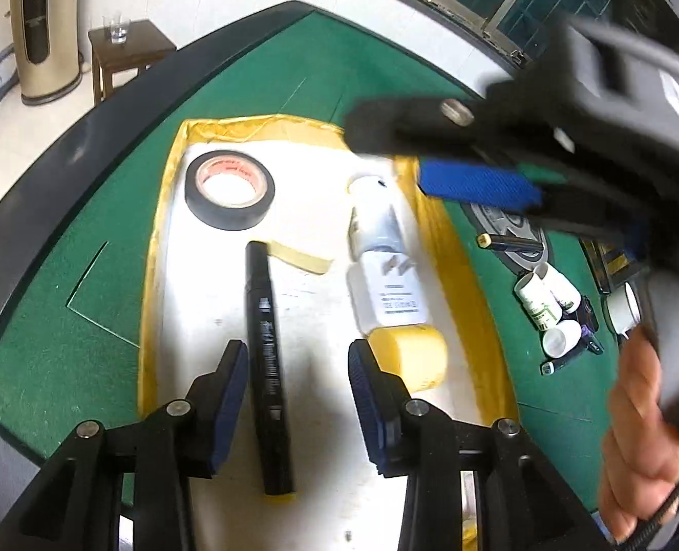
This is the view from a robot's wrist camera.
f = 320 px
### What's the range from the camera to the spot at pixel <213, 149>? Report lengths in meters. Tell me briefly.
The distance from the camera to the spot at pixel <213, 149> is 0.186 meters.

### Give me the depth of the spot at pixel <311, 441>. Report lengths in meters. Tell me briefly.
The spot at pixel <311, 441> appears at a camera distance of 0.141 meters.

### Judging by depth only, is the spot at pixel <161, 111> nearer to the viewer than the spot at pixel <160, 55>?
yes

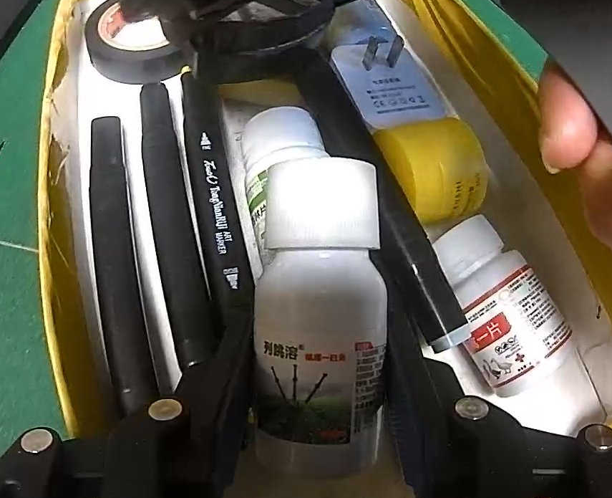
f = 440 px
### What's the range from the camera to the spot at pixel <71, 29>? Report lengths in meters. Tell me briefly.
The distance from the camera to the spot at pixel <71, 29> is 0.160 meters.

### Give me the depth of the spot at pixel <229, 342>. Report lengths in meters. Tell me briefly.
The spot at pixel <229, 342> appears at a camera distance of 0.104 meters.

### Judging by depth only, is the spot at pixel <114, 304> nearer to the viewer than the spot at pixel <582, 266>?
yes

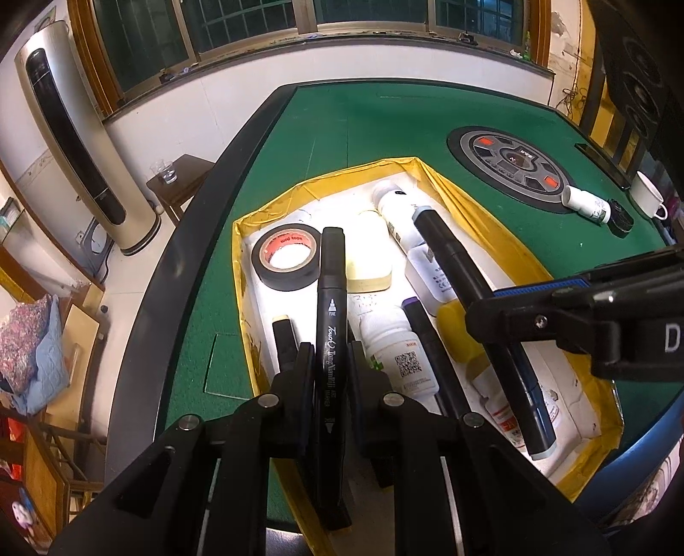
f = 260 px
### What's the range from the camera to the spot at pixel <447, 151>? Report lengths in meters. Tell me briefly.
The distance from the camera to the spot at pixel <447, 151> is 0.295 meters.

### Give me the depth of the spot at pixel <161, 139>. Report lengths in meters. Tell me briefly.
The spot at pixel <161, 139> appears at a camera distance of 1.161 meters.

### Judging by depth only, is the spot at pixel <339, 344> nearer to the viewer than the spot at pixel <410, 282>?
yes

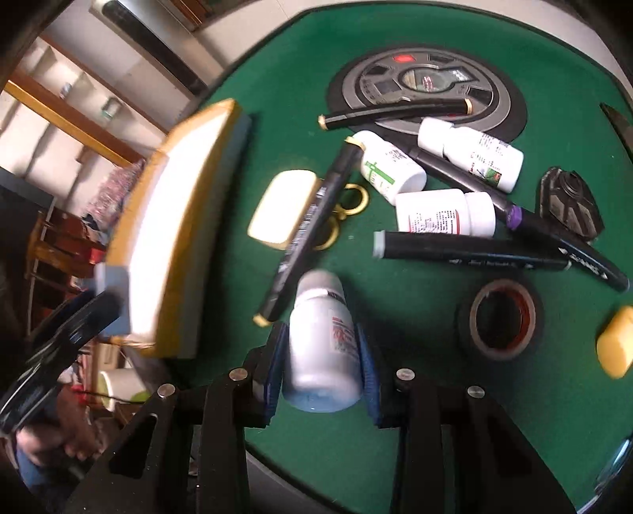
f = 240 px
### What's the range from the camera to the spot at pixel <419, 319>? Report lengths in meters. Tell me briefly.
The distance from the camera to the spot at pixel <419, 319> is 0.137 meters.

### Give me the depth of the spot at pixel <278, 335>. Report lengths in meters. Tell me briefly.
The spot at pixel <278, 335> appears at a camera distance of 0.104 meters.

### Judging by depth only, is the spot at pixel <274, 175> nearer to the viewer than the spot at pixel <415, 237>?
no

